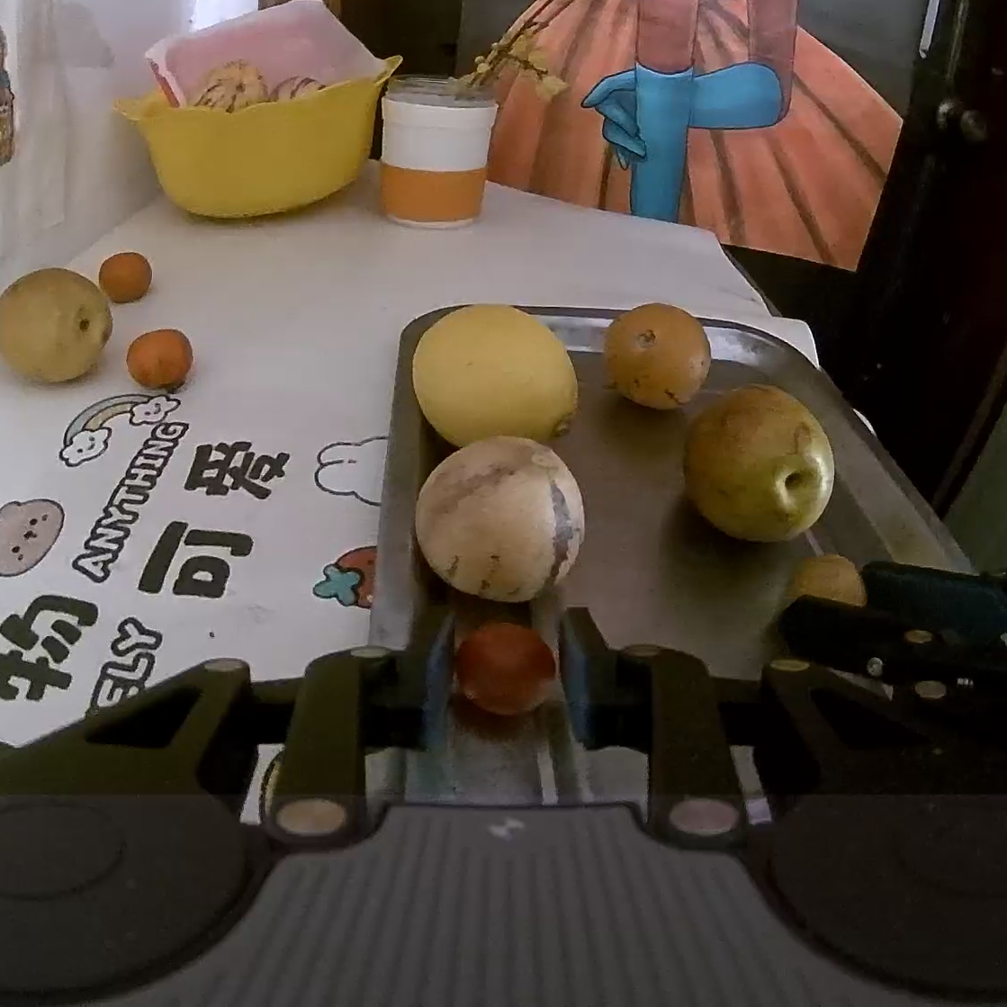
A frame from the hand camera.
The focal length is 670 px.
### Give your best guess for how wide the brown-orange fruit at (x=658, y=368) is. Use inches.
1.9 in.

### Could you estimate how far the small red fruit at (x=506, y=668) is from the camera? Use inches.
6.0 in.

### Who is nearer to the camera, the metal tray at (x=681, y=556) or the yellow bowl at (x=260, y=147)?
The metal tray.

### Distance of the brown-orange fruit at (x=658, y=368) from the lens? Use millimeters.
272 mm.

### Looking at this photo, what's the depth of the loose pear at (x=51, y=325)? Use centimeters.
23.1 cm.

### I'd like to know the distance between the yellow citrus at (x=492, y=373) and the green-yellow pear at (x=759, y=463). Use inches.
3.6 in.

